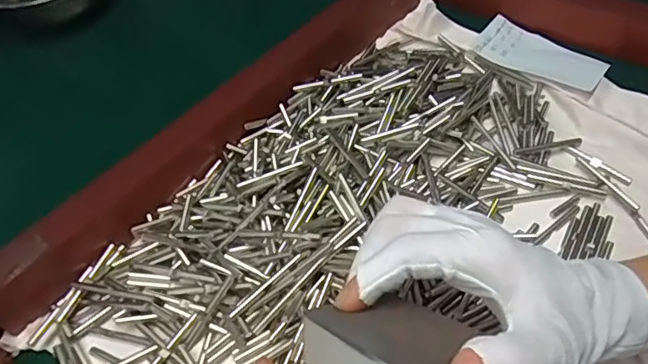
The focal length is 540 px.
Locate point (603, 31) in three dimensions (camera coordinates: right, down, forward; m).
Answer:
(0.221, -0.119, 0.404)

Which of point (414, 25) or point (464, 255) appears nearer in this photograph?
point (464, 255)

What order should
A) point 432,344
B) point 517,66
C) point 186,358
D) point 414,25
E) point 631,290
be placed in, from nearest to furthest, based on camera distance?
point 432,344 → point 631,290 → point 186,358 → point 517,66 → point 414,25

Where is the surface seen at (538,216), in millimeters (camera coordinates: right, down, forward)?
(143, 23, 344)

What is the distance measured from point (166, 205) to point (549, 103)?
287 millimetres

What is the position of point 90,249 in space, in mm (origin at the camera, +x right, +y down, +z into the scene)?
(-144, 42, 354)

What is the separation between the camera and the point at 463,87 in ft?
1.35

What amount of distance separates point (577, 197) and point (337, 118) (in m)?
0.18

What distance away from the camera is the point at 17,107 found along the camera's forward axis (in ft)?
1.46

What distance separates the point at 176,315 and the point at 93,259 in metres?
0.07

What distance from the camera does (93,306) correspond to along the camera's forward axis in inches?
13.46

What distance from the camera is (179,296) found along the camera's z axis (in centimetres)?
33.5

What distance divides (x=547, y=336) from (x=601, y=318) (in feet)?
0.15

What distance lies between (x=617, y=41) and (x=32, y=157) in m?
0.47

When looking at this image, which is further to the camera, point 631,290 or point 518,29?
point 518,29

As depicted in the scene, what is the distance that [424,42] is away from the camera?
1.476ft

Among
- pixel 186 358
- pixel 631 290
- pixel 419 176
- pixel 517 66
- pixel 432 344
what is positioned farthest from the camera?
pixel 517 66

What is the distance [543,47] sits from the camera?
0.43 m

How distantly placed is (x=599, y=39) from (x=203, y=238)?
33.9cm

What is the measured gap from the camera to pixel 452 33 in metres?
0.46

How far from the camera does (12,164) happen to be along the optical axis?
0.44 metres

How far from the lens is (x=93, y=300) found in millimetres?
342

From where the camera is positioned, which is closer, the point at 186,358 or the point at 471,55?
the point at 186,358
